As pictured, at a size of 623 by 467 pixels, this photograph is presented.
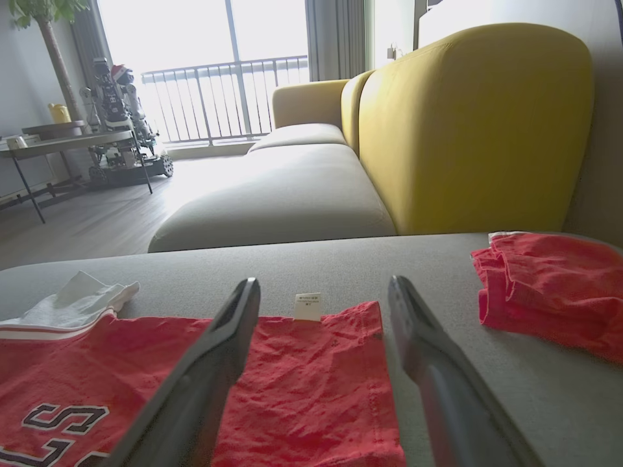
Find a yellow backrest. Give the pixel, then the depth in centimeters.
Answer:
(474, 123), 55.3 centimeters

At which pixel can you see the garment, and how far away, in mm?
[305, 376], 257 mm

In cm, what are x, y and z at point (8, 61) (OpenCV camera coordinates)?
(-253.2, -143.4, 261.0)

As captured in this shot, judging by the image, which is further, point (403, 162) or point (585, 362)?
point (403, 162)

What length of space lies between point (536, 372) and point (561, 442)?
0.181 ft

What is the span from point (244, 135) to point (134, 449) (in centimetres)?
381.6

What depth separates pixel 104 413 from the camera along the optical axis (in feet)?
0.81

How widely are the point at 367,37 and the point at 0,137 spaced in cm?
308.7

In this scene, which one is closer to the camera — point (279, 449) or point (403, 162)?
point (279, 449)

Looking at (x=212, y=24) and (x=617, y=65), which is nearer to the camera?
(x=617, y=65)

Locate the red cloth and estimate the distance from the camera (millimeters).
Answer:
[585,292], 267 millimeters

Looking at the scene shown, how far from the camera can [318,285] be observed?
373 mm

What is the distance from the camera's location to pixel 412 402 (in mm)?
232

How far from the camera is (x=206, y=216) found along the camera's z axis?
743 millimetres

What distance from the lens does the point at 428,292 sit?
13.54 inches

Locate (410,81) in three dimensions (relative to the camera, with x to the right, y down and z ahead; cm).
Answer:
(19.5, -29.9, 62.5)

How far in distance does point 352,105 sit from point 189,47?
2554mm

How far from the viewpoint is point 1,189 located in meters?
2.12

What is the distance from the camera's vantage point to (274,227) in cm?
70.5

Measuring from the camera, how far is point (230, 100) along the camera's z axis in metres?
3.50
